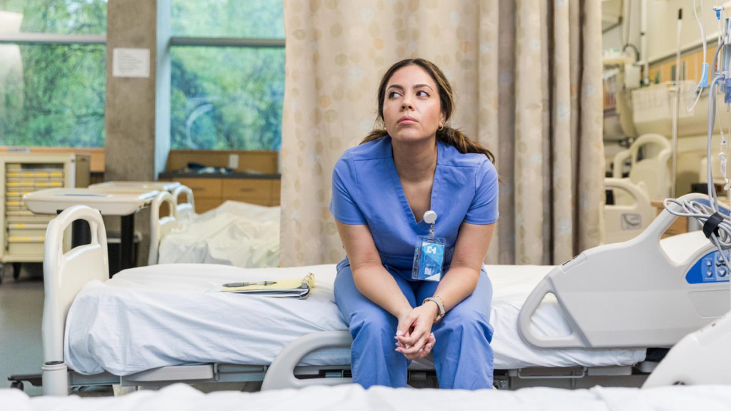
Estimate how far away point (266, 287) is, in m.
1.991
